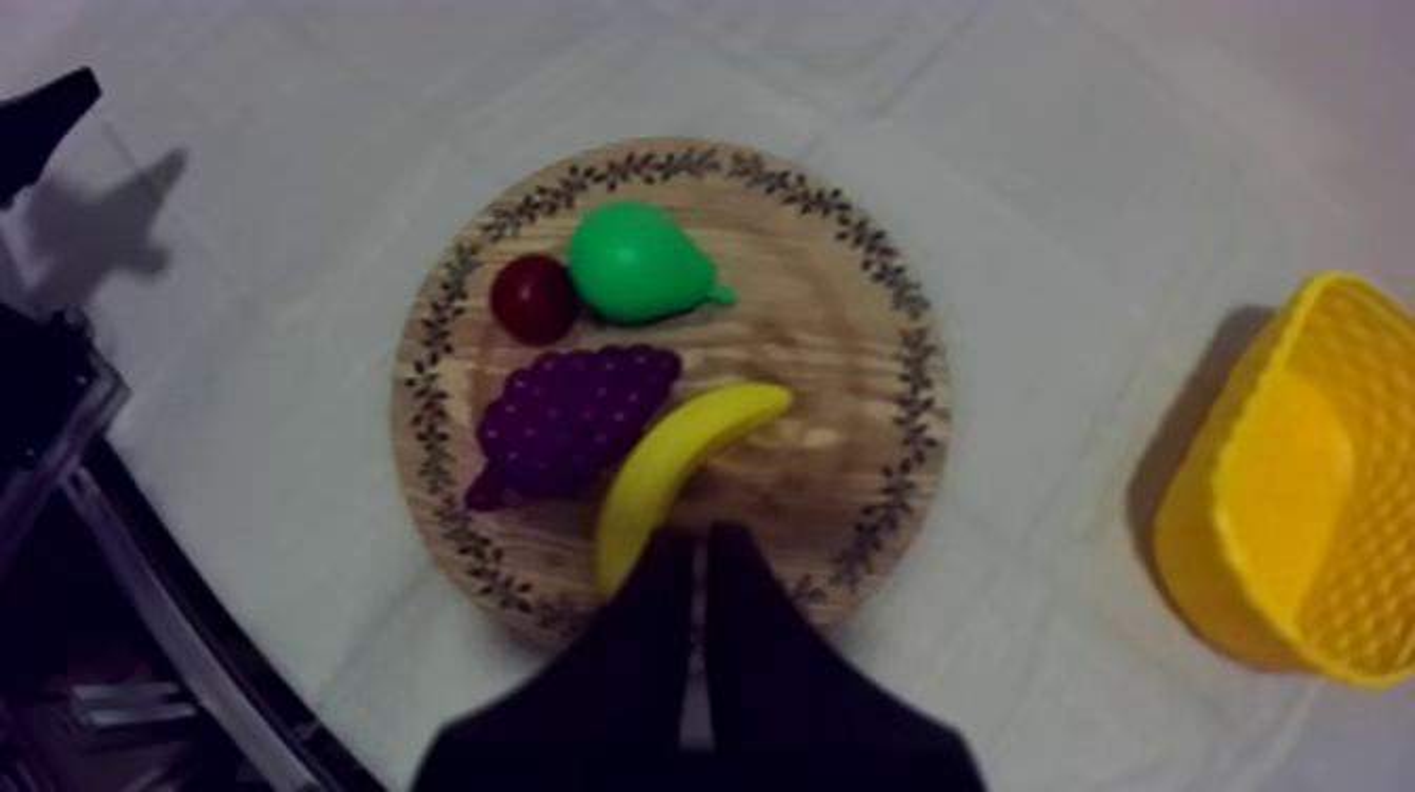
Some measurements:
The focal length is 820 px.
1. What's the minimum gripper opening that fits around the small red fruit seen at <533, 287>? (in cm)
4.8 cm.
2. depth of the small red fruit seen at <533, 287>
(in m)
0.421 m.
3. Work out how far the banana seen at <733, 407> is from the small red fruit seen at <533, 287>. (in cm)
12.3 cm.
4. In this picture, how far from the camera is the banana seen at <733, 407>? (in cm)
41.1 cm.
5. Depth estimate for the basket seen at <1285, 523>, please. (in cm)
43.1 cm.
